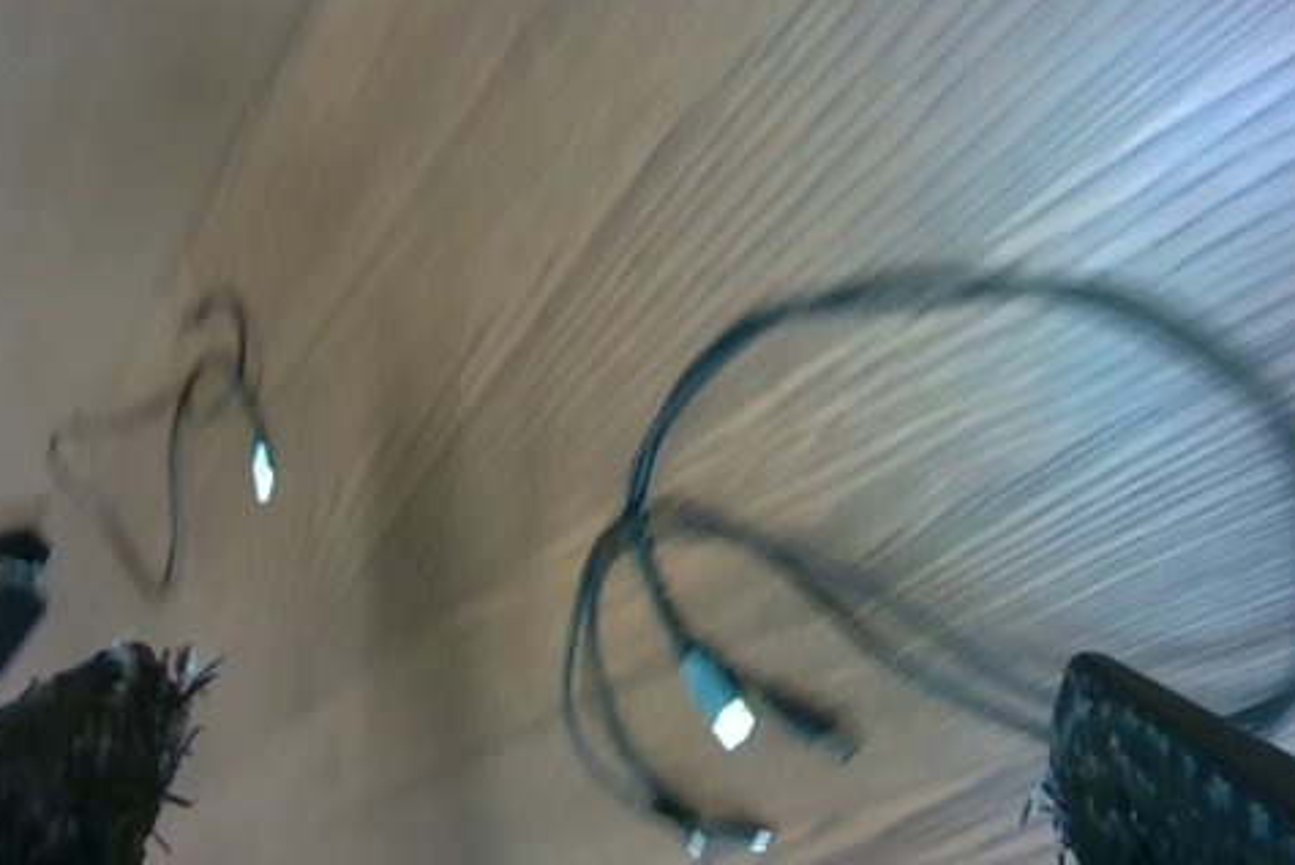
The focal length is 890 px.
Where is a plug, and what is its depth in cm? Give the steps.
Location: (710, 686)
Edge pixels: (687, 653), (745, 739)
Size in the image = √((745 - 687)² + (739 - 653)²) = 104 px
True size ≈ 4.5 cm
Distance from the camera = focal length · true size / size in the image = 890 · 4.5 / 104 = 38.5 cm
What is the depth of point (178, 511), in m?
0.776
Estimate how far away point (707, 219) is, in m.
0.377
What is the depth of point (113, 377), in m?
0.843
